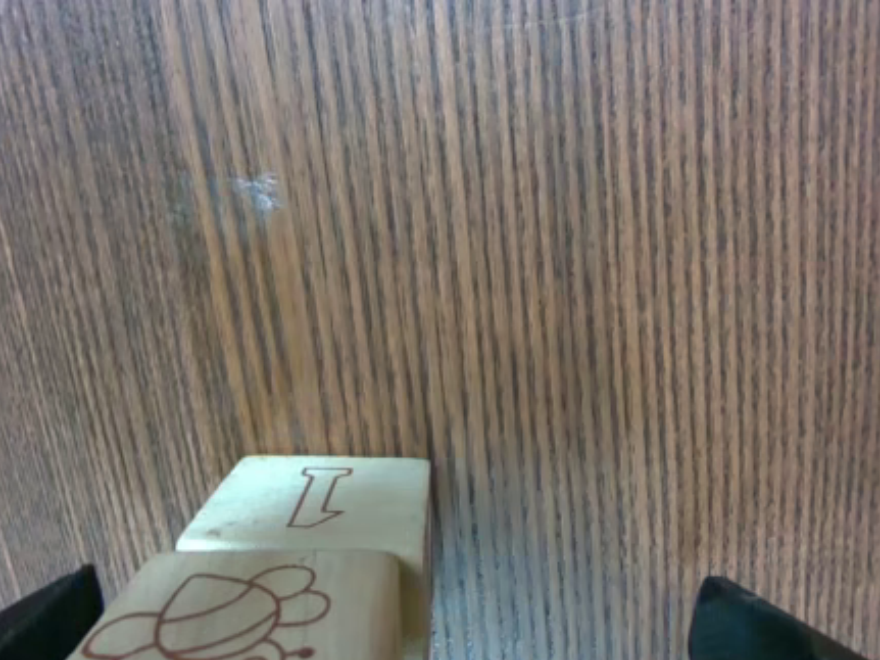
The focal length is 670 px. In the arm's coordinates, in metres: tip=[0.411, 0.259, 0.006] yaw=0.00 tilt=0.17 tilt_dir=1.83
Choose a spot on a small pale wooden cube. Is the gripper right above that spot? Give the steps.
Small pale wooden cube: pixel (246, 640)
Where the gripper would land: (394, 609)
Gap right in the picture ≈ -0.012 m
Gap up in the picture ≈ 0.017 m, ignoring height (the point only appears below the landing spot because of the viewpoint)
Picture right, in the arm's axes = (cos(yaw), sin(yaw)) = (cos(0.00), sin(0.00)) = (1.000, 0.000)
Picture up, in the arm's axes = (-sin(yaw), cos(yaw)) = (0.000, 1.000)
Move = gap right * picture right + gap up * picture up = -0.012 * (1.000, 0.000) + 0.017 * (0.000, 1.000) = (-0.012, 0.017) m
Goal = tip + move = (0.411, 0.259) + (-0.012, 0.017) = (0.399, 0.276) m
Length of the move = sqrt((-0.012)^2 + 0.017^2) = 0.021 m
Lined up (within 0.02 m)? 0.021 >= 0.02, so no
